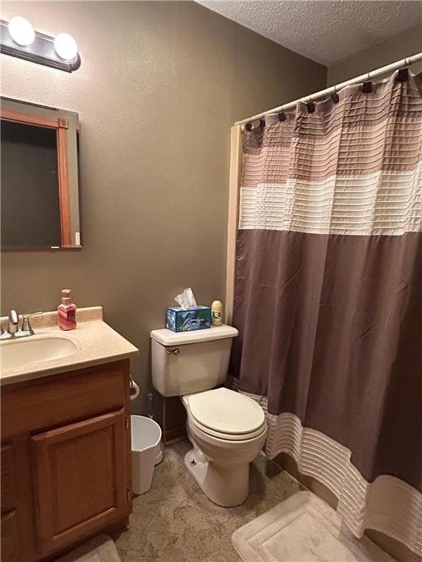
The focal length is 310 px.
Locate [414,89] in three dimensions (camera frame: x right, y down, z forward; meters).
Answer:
(0.72, -0.68, 1.12)

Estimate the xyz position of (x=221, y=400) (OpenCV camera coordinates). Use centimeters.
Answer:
(5, 60, 157)

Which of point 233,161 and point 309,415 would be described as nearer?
point 309,415

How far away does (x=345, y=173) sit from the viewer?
4.32ft

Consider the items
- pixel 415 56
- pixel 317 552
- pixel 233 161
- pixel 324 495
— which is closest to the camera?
pixel 415 56

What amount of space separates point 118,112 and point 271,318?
1.28 meters

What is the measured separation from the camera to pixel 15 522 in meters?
1.03

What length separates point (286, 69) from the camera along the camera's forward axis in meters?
2.01

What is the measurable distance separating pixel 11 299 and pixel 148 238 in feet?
2.25

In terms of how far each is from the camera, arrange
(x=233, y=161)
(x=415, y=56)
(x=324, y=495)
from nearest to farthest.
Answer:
1. (x=415, y=56)
2. (x=324, y=495)
3. (x=233, y=161)

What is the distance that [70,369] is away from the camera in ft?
3.40

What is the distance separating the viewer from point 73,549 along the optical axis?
1.25m

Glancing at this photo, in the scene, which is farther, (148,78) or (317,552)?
(148,78)

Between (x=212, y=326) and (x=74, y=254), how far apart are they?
0.84 metres

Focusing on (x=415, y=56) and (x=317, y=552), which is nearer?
(x=415, y=56)

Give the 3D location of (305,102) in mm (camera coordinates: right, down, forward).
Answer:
(435, -824, 1451)

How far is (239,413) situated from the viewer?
1471mm

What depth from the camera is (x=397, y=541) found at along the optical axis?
1.26 m

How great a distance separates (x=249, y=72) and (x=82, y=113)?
1.04 meters

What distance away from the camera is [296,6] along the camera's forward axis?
1.62 metres

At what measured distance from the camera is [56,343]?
133 cm

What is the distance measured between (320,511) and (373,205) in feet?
4.62

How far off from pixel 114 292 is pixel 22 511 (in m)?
0.91
